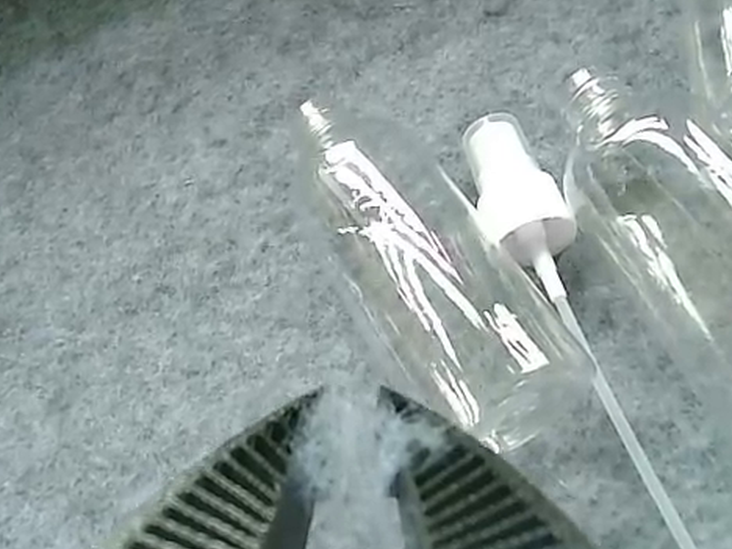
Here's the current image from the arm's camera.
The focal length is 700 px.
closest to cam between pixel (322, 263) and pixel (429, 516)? pixel (429, 516)
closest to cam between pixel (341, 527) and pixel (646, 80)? pixel (341, 527)
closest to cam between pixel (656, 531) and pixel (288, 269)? pixel (656, 531)
